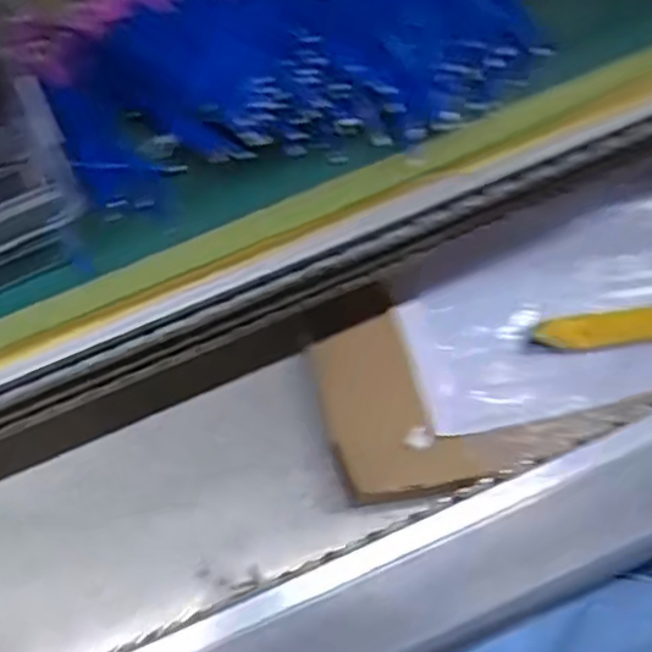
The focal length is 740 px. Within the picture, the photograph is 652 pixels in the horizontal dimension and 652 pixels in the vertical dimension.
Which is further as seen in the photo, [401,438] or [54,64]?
[401,438]

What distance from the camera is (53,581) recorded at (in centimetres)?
36.6

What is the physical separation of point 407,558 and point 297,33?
23.3 cm

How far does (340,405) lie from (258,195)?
0.142m

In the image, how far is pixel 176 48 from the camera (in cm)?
35.7

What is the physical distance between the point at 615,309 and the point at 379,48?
0.721 ft

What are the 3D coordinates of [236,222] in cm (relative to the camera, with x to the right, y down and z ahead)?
(-4.1, -4.5, 33.5)

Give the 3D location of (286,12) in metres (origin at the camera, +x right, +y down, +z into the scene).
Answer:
(-0.022, -0.142, 0.367)

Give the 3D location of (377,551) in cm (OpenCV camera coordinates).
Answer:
(1.9, 8.9, 29.3)

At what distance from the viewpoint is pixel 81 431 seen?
1.320ft

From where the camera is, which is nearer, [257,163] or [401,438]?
[257,163]

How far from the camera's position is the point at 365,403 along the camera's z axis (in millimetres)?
435

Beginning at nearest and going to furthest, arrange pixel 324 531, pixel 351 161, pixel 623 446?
pixel 623 446 < pixel 351 161 < pixel 324 531

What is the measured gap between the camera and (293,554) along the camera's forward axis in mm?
393

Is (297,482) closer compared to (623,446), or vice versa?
(623,446)

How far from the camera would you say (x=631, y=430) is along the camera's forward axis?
0.330 m

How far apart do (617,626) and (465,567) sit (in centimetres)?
14.1

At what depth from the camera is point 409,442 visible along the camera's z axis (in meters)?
0.423

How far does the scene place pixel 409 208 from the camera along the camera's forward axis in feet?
1.201

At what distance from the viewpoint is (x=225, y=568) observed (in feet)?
1.265

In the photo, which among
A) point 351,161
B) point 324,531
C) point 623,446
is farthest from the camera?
point 324,531

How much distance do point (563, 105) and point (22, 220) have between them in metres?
0.260
